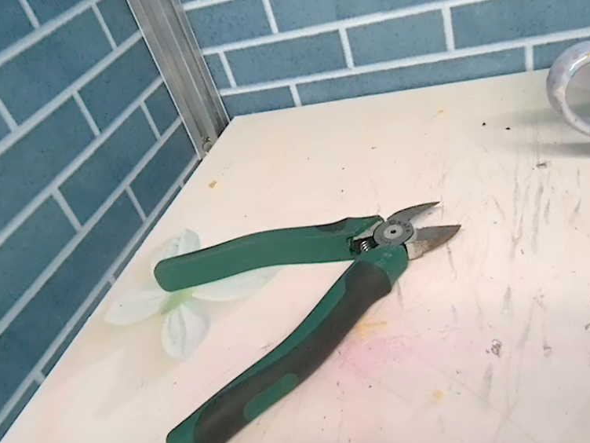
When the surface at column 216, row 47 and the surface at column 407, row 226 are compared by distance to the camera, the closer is the surface at column 407, row 226.
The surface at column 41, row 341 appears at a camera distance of 39 centimeters.
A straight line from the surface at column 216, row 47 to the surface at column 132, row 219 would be 18 centimeters long.
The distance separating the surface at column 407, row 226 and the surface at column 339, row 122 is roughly 17 centimeters.
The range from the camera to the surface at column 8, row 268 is 37 centimeters.
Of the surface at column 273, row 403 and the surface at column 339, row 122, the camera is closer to the surface at column 273, row 403.
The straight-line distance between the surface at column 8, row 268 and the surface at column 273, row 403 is 23 centimeters.
